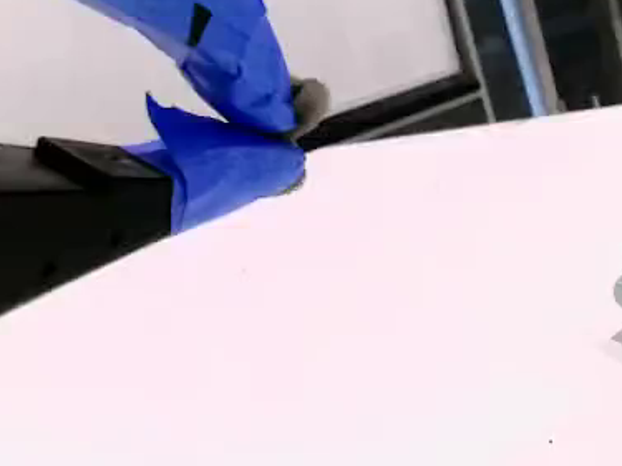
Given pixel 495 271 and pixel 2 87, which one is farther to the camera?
pixel 2 87

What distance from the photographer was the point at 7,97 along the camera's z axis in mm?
889

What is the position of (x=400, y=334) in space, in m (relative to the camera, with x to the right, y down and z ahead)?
(0.030, 0.037, 0.241)

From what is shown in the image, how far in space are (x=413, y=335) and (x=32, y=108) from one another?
2.608ft

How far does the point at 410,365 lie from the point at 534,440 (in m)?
0.063

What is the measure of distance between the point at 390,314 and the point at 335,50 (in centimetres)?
90.6

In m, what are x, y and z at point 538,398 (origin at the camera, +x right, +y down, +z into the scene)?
(0.052, 0.041, 0.167)

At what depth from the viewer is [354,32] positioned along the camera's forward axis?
1115 millimetres

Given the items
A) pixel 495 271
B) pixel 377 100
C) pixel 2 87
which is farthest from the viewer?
pixel 377 100

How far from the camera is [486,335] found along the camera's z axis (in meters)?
0.215

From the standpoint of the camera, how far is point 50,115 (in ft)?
3.009

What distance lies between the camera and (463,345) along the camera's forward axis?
213 millimetres

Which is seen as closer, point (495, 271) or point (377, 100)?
point (495, 271)

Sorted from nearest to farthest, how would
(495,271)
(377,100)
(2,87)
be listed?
(495,271)
(2,87)
(377,100)

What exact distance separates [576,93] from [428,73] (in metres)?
0.581

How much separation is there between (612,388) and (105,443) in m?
0.153

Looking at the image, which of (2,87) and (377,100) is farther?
(377,100)

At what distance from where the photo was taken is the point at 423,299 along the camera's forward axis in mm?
270

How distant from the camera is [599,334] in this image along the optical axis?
0.189 meters

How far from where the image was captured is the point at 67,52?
925 mm

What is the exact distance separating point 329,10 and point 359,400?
98.7cm

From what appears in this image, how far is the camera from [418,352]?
219 mm

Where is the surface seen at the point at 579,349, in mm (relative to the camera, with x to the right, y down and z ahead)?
(69, 33, 185)
